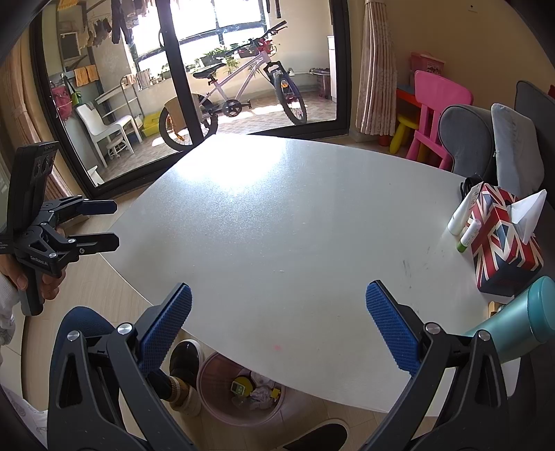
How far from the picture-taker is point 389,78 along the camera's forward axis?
93.7cm

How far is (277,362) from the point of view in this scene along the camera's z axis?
0.709 feet

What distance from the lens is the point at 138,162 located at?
1764 mm

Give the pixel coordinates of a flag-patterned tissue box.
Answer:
(502,243)

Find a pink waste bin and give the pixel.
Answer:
(211,371)

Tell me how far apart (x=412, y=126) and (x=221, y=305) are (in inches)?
54.38

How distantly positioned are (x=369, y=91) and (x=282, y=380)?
1.436 metres

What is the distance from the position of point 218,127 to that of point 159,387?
2129mm

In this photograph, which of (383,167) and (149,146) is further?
(149,146)

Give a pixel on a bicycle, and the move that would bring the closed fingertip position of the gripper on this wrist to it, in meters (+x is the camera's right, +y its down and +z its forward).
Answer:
(242,86), offset (-0.275, -1.111, 1.266)

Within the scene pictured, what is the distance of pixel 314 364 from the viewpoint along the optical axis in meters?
0.209

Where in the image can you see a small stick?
[468, 236]

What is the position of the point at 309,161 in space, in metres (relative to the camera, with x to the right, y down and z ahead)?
(0.077, -0.152, 0.490)

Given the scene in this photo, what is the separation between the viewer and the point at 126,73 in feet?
5.544

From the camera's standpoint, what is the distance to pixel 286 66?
7.174ft

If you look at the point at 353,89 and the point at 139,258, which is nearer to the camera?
the point at 139,258

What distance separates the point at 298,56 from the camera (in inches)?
81.23

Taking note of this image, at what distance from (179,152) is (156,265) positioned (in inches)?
52.17

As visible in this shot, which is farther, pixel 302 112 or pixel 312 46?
pixel 312 46

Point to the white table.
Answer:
[295,226]

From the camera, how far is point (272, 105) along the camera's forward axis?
2234 mm

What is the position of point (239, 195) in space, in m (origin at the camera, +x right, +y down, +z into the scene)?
(-0.080, -0.062, 0.435)

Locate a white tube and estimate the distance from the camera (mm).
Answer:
[457, 215], 273 mm
